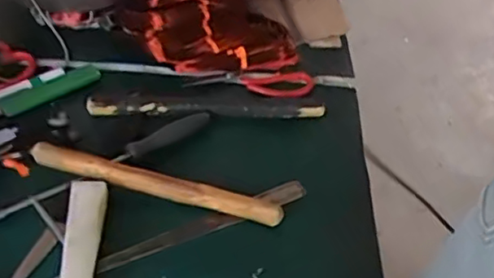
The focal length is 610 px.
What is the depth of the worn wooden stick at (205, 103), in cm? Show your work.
Opposite edges: (86, 103), (325, 108)
Actual size ≈ 27.5 cm
Size in the image = √((325 - 86)² + (108 - 103)²) = 239 px
Depth = focal length · actual size / size in the image = 610 · 27.5 / 239 = 70.2 cm
